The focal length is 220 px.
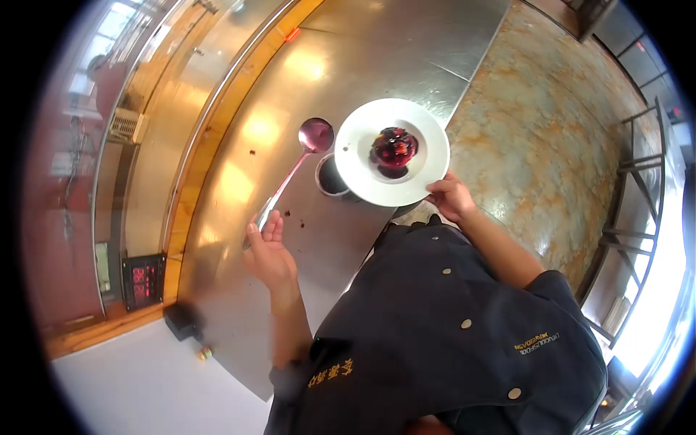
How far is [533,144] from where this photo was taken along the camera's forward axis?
1.259 m

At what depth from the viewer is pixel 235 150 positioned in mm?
886

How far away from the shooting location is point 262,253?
339mm

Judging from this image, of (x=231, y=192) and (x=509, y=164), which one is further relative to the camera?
(x=509, y=164)

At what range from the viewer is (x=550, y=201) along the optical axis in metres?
1.257

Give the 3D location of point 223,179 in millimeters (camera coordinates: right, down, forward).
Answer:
(-666, -196, 905)

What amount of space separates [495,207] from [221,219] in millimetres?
1687

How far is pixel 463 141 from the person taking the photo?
144.6 cm

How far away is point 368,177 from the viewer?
49.0 centimetres

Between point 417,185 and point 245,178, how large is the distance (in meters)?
0.767

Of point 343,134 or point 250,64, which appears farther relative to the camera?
point 250,64

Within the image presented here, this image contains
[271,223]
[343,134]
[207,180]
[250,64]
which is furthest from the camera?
[207,180]

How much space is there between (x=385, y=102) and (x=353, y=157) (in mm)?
153

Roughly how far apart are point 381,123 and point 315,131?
162 mm

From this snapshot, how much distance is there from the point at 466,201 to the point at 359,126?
0.951 feet

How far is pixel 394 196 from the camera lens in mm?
479

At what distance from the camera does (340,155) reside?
1.619 ft

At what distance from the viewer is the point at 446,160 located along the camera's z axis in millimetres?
454

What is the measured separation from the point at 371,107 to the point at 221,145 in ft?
2.748

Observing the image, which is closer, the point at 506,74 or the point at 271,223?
the point at 271,223

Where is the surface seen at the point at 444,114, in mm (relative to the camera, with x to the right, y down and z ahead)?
(296, -383, 697)

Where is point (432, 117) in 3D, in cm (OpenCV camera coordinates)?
(16.0, -23.4, 44.9)

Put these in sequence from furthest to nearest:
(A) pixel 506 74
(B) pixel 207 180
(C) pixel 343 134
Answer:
(A) pixel 506 74 > (B) pixel 207 180 > (C) pixel 343 134
